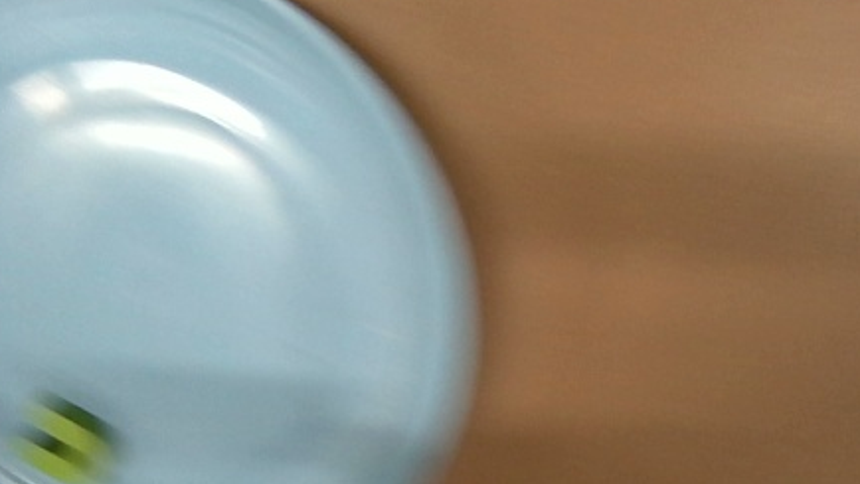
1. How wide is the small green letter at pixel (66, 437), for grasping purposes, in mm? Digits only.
27
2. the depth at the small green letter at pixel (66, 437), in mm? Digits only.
241
